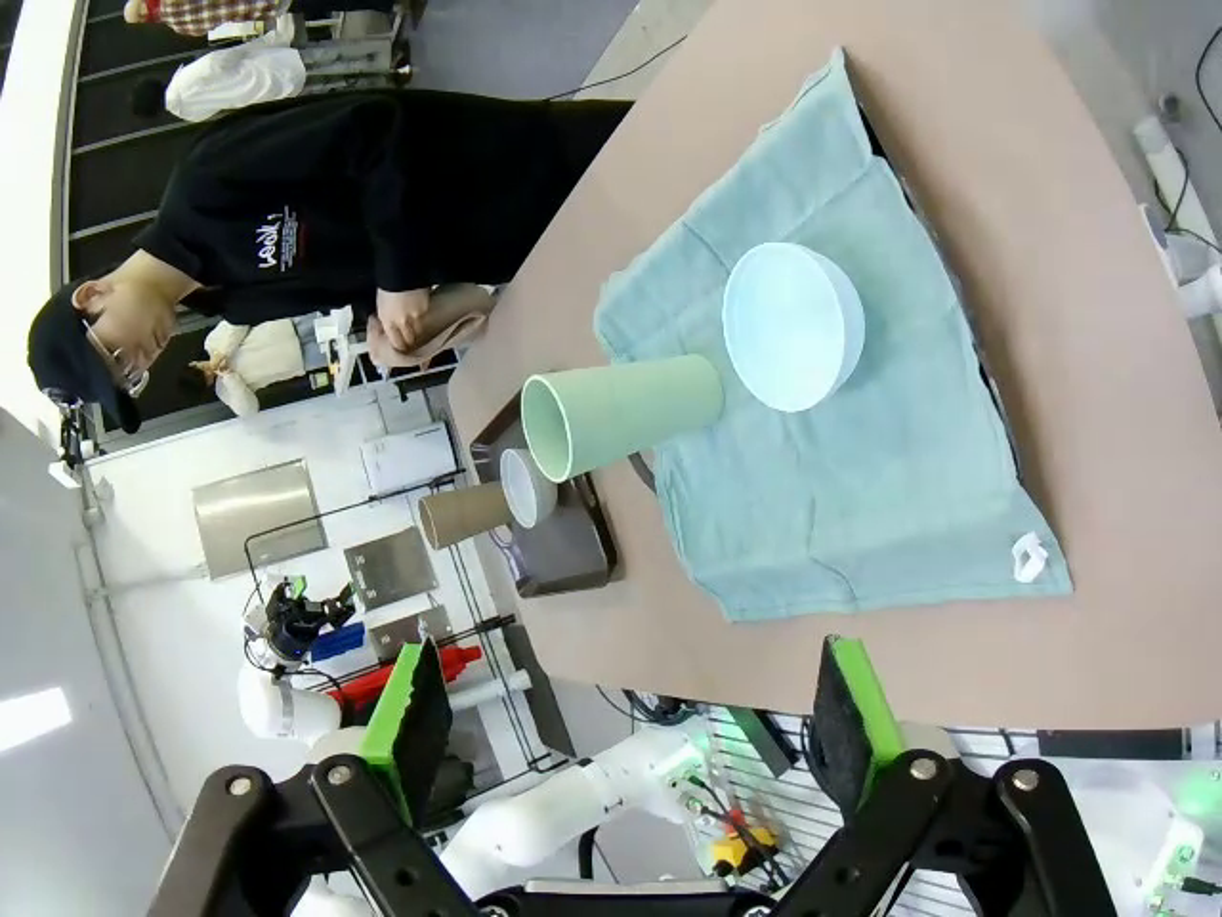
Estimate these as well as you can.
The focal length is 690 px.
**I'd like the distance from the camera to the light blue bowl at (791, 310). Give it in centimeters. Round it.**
around 45 centimeters

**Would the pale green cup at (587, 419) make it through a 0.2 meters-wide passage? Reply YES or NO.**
YES

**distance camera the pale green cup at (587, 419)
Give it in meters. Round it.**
around 0.52 meters

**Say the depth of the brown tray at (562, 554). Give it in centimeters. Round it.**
around 102 centimeters

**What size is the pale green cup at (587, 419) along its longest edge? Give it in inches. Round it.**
around 7 inches

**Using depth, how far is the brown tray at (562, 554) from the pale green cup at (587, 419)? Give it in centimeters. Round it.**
around 53 centimeters

